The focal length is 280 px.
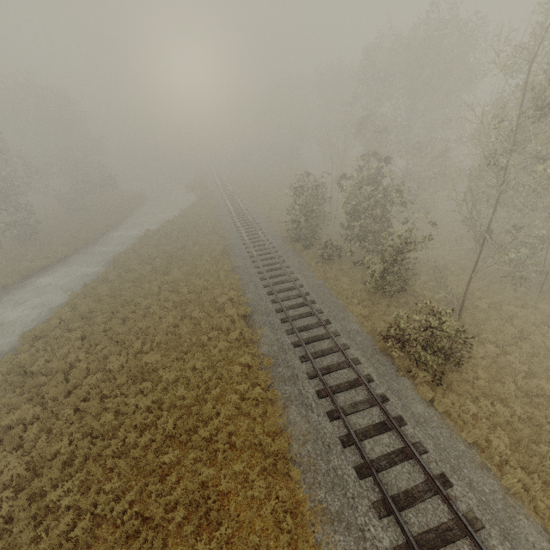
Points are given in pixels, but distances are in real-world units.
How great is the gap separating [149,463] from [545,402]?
47.9ft

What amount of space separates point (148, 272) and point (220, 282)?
22.7ft

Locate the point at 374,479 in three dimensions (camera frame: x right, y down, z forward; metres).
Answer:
(3.02, 6.21, 8.37)

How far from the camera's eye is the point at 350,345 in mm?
13281

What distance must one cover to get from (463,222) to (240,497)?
22.7 m

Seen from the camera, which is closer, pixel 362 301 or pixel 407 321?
pixel 407 321

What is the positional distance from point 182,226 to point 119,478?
2691 cm

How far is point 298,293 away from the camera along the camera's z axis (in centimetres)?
1748

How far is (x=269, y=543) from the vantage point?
787 centimetres

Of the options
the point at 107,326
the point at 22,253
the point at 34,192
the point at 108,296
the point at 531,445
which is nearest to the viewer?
the point at 531,445

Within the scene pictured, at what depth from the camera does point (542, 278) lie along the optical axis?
17.0 metres

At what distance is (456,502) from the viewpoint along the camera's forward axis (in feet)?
25.5

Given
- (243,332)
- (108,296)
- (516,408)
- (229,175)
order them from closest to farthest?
(516,408) < (243,332) < (108,296) < (229,175)

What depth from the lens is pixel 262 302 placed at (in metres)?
17.2

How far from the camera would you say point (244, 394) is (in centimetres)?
1223

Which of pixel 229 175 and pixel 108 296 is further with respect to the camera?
pixel 229 175

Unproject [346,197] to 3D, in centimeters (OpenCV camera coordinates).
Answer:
(482, -523, 1848)

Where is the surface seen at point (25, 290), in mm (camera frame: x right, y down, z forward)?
(-20823, 1254, 22938)

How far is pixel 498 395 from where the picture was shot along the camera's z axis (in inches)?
417

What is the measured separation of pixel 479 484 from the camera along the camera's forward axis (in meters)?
8.22

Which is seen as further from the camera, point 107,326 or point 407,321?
point 107,326

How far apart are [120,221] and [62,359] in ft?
93.1
